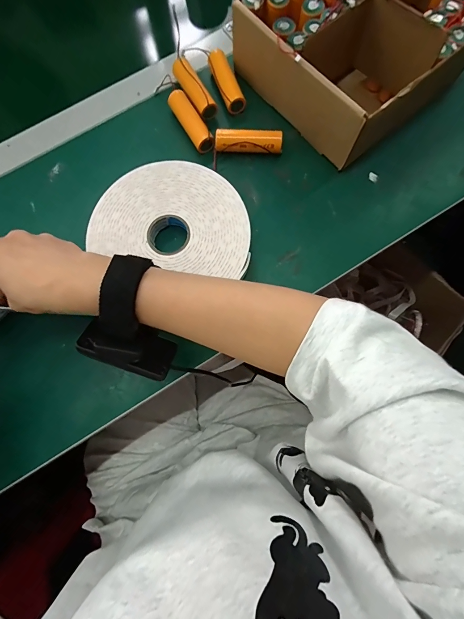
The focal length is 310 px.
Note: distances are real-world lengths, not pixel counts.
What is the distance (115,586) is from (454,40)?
514 millimetres

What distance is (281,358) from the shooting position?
201 millimetres

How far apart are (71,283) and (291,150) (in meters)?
0.276

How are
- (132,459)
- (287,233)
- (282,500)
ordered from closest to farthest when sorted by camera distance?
(282,500) < (287,233) < (132,459)

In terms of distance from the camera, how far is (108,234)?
0.315 m

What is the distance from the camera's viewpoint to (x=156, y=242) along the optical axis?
33.6 centimetres

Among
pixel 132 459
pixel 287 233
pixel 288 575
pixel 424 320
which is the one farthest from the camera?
pixel 424 320

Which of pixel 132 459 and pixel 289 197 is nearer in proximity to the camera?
pixel 289 197

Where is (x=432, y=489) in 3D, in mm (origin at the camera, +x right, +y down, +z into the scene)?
(81, 72, 125)

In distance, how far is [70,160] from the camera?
14.04 inches

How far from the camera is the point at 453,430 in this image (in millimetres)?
138

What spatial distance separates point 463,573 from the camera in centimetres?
10.4

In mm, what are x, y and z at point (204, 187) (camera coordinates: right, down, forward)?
(-28, -126, 321)

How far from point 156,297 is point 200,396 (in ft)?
1.063

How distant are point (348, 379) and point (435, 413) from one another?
4.2 centimetres

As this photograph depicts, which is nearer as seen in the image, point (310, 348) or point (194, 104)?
point (310, 348)

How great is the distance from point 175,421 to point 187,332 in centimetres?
27.7

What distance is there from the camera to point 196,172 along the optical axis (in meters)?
0.326

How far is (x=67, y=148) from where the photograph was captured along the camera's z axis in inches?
14.08

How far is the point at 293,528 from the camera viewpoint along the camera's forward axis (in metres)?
0.182

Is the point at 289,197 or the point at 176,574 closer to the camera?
the point at 176,574

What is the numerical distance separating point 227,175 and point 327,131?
11.0 centimetres

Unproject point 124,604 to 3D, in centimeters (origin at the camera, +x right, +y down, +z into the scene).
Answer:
(-6.3, 17.3, 18.3)
